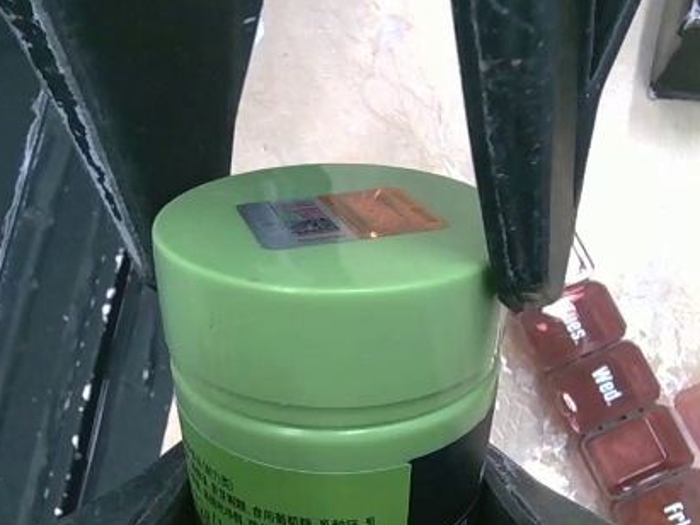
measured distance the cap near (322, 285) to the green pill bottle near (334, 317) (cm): 0.4
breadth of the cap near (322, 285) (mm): 41
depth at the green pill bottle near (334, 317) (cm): 7.5
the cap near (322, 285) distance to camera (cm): 7.5
